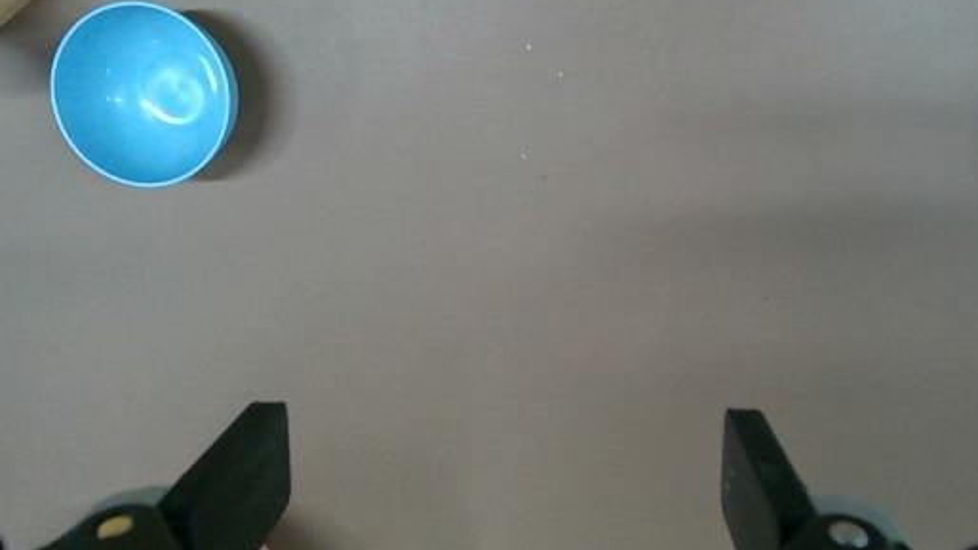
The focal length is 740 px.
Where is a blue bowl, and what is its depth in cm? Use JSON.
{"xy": [143, 92], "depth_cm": 57.2}
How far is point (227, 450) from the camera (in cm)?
12.8
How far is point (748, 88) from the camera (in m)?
0.572
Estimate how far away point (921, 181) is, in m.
0.579
